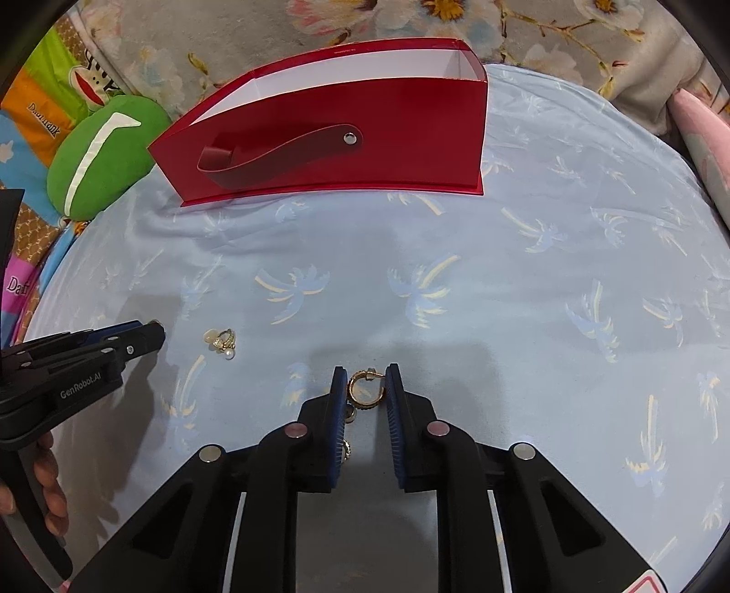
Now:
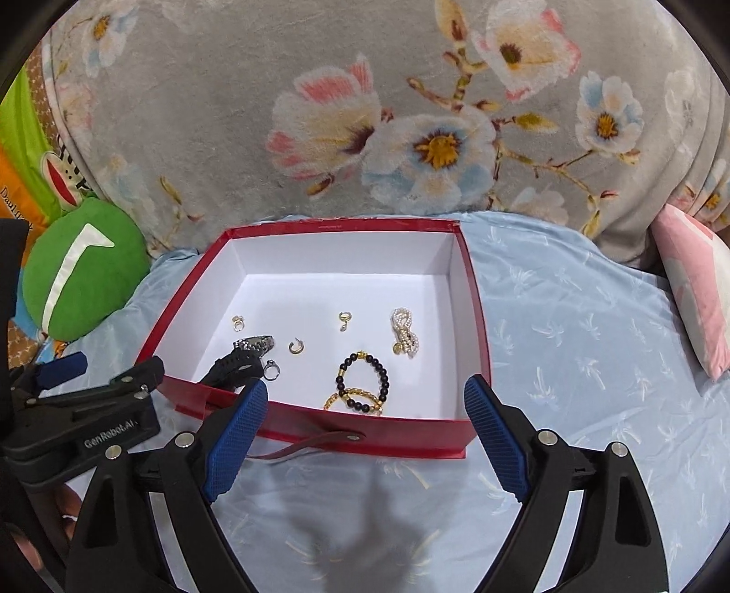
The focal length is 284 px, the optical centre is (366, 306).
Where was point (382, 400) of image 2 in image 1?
hidden
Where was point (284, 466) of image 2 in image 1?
[275, 205]
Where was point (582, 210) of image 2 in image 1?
[596, 75]
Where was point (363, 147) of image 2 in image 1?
[375, 5]
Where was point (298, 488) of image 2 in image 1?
[286, 222]
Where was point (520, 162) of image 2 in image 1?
[525, 21]
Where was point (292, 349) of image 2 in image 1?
hidden
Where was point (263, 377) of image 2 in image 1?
hidden
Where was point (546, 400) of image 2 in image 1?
[570, 177]
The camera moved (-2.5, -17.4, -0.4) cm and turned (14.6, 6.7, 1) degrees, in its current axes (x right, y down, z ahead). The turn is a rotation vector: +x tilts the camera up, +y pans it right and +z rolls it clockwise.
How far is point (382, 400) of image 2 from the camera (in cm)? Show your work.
In image 1: hidden, so can't triangulate
Depth ≈ 26.0 cm
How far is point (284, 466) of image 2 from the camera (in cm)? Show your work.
In image 1: (275, 205)
Lens distortion: too large to triangulate
Depth ≈ 22.6 cm
